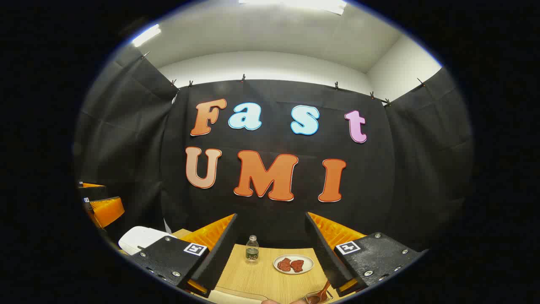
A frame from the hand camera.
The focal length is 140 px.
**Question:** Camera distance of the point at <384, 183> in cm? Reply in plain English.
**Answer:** The point at <384, 183> has a depth from the camera of 71.3 cm.

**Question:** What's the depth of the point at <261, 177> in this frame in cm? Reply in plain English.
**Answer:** From the viewpoint of this photo, the point at <261, 177> is 77.6 cm away.

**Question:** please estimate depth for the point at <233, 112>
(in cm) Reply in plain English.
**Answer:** The photo places the point at <233, 112> at a depth of 86.3 cm.

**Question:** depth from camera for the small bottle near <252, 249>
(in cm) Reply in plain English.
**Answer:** The small bottle near <252, 249> has a depth from the camera of 45.4 cm.

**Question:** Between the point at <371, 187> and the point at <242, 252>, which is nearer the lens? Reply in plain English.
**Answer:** Checking the point at <242, 252> against the point at <371, 187>, the one with less depth is the point at <242, 252>.

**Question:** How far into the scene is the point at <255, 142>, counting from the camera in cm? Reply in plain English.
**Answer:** The z-distance from the camera to the point at <255, 142> is 81.8 cm.

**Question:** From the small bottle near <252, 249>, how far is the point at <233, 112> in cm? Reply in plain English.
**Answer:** A string stretched from the small bottle near <252, 249> to the point at <233, 112> would measure 91.3 cm.

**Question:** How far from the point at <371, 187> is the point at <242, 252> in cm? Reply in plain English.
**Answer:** The Euclidean distance from the point at <242, 252> to the point at <371, 187> measures 94.5 cm.

